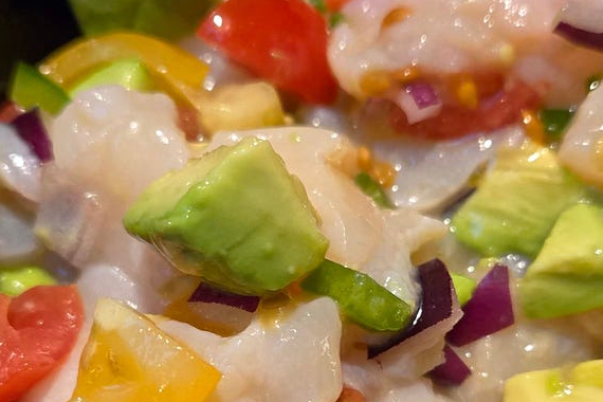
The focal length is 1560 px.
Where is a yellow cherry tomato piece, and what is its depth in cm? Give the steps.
Position in the image: (129, 47)
Edge pixels: (48, 56), (207, 70)
Apparent size = √((207 − 48)² + (70 − 56)²) = 160 px
True size ≈ 2.1 cm
Depth = focal length × true size / apparent size = 1560 × 2.1 / 160 = 20.5 cm
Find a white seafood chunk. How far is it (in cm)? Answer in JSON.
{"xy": [479, 28], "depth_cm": 19.2}
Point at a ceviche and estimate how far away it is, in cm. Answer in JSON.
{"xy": [365, 350], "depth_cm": 17.4}
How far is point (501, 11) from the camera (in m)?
0.192
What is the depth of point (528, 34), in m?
0.191
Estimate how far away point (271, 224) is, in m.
0.158
